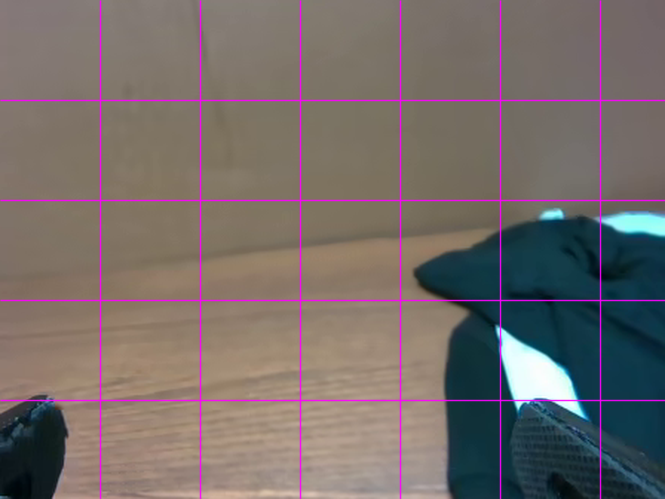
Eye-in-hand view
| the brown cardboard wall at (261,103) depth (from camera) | 56 centimetres |
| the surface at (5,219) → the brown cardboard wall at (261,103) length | 40 centimetres |
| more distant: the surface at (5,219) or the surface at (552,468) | the surface at (5,219) |
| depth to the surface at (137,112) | 56 centimetres |
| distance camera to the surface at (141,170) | 59 centimetres |
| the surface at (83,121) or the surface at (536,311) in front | the surface at (536,311) |
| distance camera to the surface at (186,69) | 53 centimetres |
